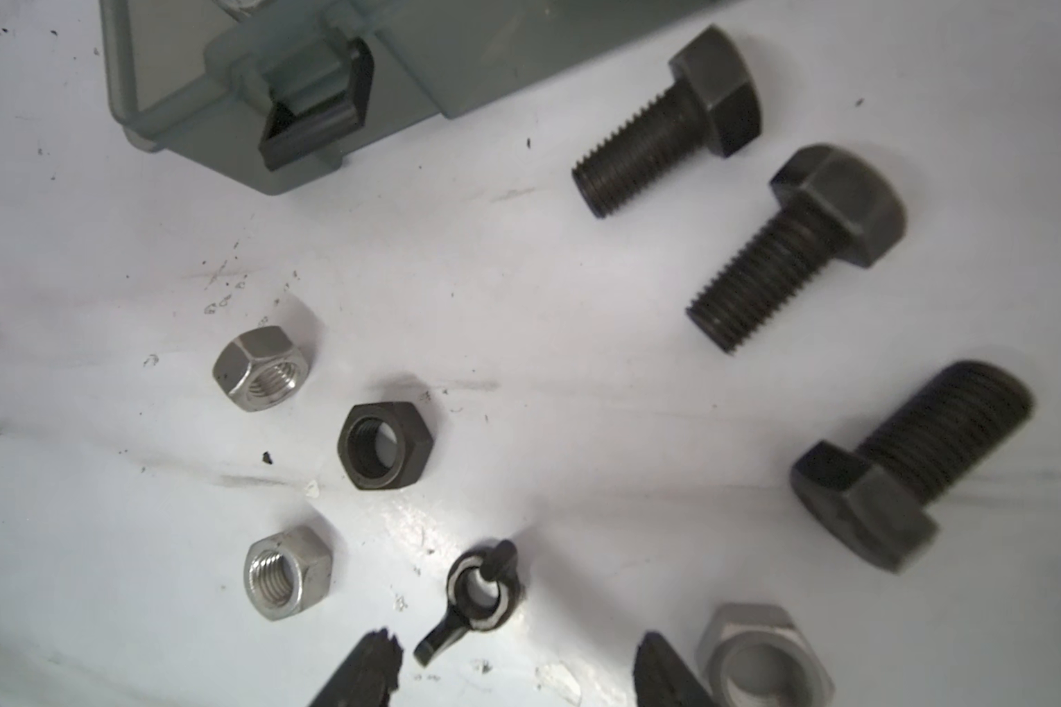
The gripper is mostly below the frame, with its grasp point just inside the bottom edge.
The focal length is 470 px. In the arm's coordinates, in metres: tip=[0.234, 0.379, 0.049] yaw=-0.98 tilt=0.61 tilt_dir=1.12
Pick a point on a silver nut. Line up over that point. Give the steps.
Silver nut: at (763, 674)
Where the gripper would land: (546, 594)
Error right in the image: about 0.053 m
Error up in the image: about -0.010 m
Image right, in the arm's axes = (cos(yaw), sin(yaw)) = (cos(-0.98), sin(-0.98)) = (0.557, -0.830)
Image up, in the arm's axes = (-sin(yaw), cos(yaw)) = (0.830, 0.557)
Move = error right * image right + error up * image up = 0.053 * (0.557, -0.830) + (-0.010) * (0.830, 0.557) = (0.021, -0.050) m
Goal = tip + move = (0.234, 0.379) + (0.021, -0.050) = (0.255, 0.329) m
Length of the move = sqrt(0.021^2 + (-0.050)^2) = 0.054 m
Lined up before moving (within 0.02 m)? 0.054 >= 0.02, so no
